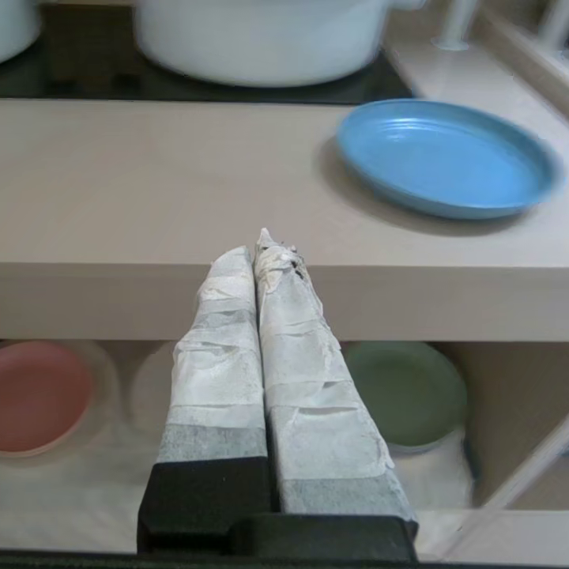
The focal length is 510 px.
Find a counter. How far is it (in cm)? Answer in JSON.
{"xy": [19, 205], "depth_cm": 41.5}
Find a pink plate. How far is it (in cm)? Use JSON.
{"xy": [23, 395], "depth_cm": 75.4}
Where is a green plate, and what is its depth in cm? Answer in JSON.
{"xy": [407, 392], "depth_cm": 76.1}
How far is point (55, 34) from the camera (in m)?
0.673
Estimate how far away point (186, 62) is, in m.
0.582
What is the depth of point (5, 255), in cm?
37.3
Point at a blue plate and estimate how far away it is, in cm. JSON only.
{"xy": [446, 156], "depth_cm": 48.7}
